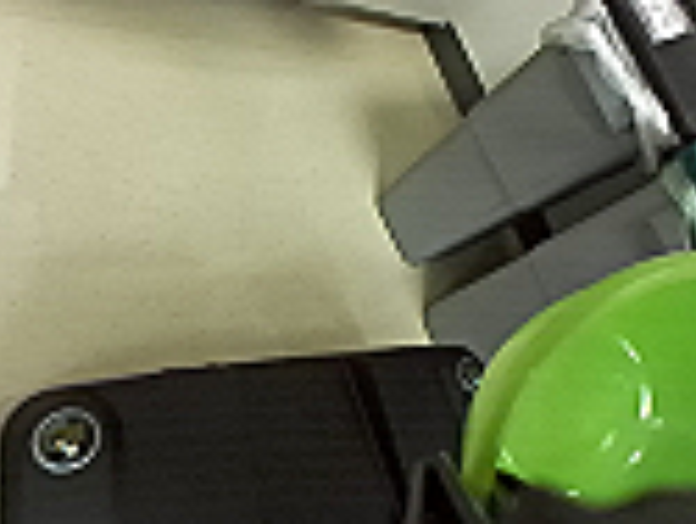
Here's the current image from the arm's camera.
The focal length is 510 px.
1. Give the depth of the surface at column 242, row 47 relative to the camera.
120.9 centimetres.
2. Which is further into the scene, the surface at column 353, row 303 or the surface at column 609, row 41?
The surface at column 353, row 303.
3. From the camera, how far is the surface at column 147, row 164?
96.9 centimetres.
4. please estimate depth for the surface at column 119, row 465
50.2 centimetres.
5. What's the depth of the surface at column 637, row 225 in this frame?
78.6 centimetres.
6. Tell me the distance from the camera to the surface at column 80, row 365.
78.0 centimetres.
